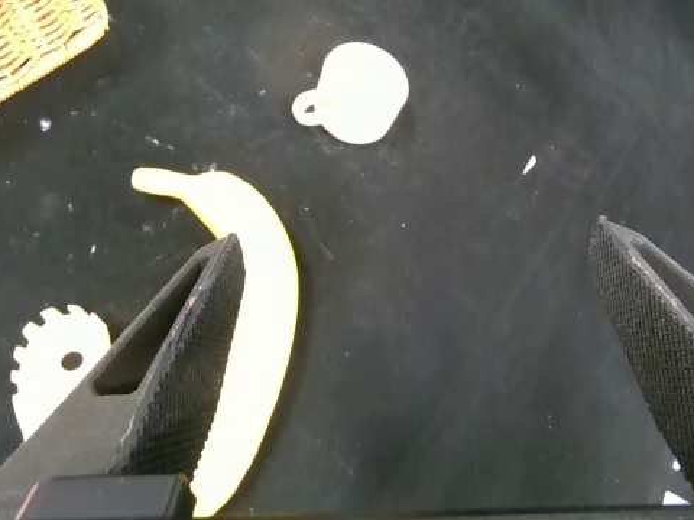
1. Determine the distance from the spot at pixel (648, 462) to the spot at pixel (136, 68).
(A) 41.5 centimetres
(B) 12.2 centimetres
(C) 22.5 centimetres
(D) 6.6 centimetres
(A)
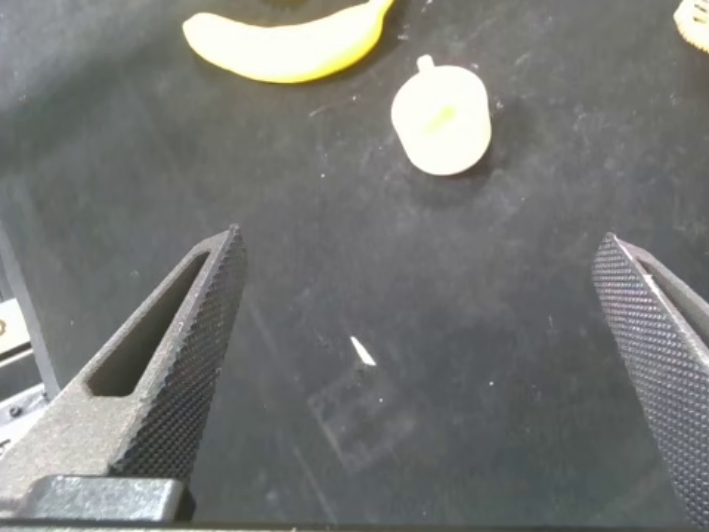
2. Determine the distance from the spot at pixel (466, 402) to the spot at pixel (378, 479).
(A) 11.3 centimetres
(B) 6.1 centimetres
(B)
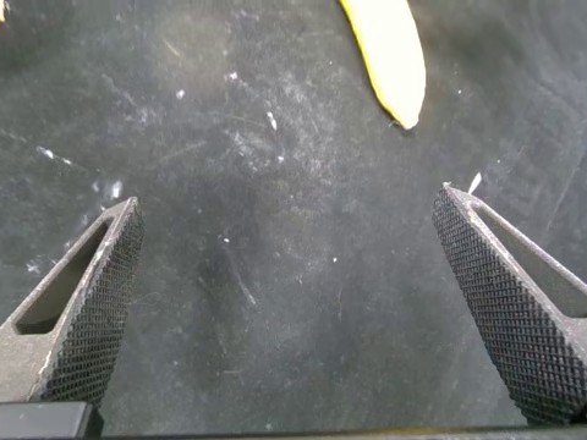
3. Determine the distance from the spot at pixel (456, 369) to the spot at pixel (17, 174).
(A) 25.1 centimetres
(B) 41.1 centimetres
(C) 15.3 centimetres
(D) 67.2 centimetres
(A)
